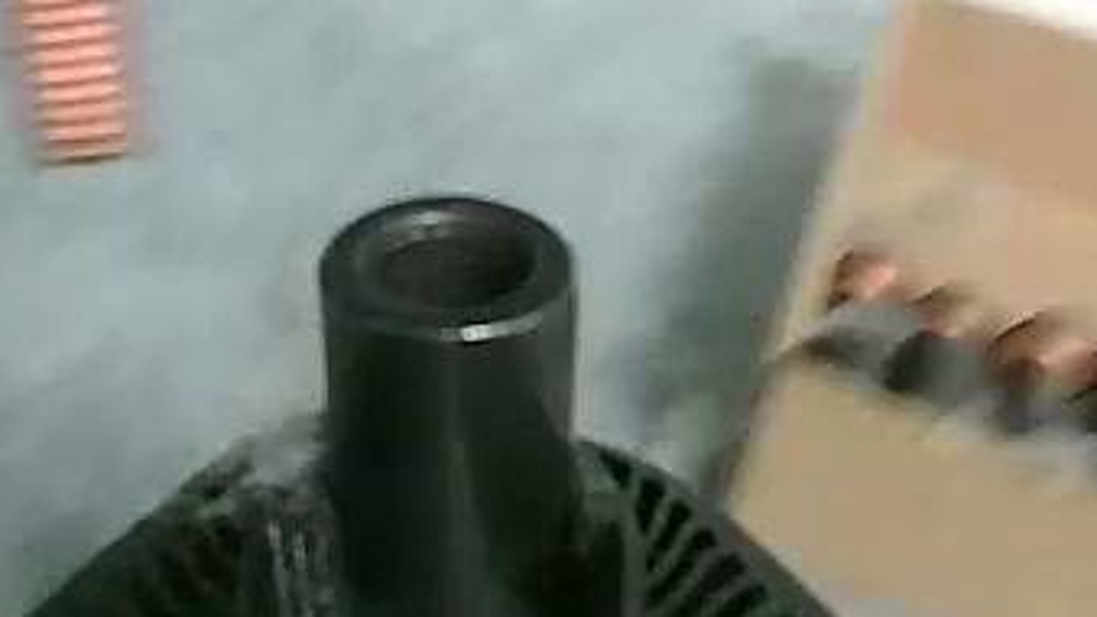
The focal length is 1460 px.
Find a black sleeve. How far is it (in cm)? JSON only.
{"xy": [449, 414], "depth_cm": 10.4}
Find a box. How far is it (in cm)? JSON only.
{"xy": [1075, 556], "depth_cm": 23.5}
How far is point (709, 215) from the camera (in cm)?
33.3
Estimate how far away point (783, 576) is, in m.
0.106
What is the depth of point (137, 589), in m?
0.101
